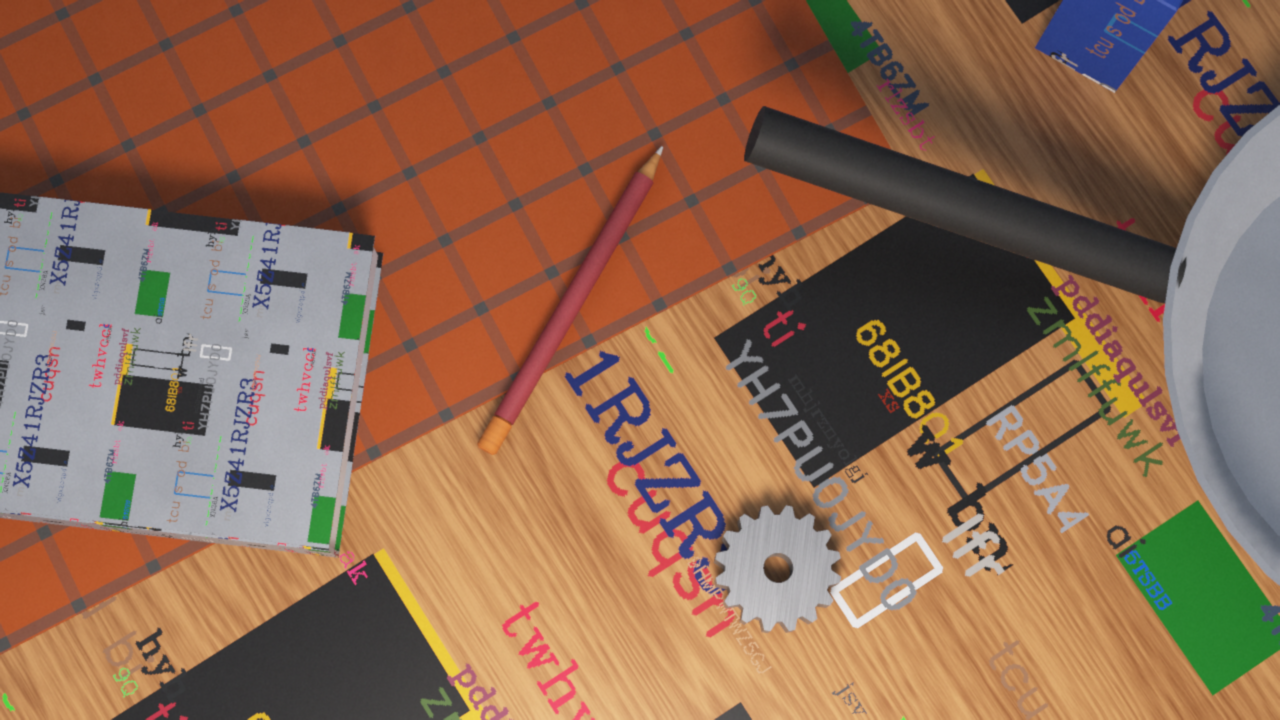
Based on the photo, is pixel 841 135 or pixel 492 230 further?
pixel 492 230

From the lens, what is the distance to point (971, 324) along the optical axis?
0.766 meters

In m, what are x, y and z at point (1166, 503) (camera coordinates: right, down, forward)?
(0.207, 0.056, 0.753)

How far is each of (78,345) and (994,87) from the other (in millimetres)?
379

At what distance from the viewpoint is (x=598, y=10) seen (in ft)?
2.591

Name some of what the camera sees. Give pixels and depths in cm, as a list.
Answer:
- gear (788, 547): 73.3 cm

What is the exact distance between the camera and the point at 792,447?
756 mm

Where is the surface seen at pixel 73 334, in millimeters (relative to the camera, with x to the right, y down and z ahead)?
(-217, -10, 734)

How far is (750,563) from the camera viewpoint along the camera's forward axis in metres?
0.731

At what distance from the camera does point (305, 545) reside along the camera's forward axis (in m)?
0.719

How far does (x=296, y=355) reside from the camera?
73.3cm

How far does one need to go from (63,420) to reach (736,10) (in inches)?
12.39

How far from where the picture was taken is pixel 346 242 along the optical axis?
742mm

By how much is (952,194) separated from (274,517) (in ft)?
0.923

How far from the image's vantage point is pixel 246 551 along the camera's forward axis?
746 mm

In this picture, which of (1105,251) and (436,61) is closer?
(1105,251)

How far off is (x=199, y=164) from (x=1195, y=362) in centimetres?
40.5
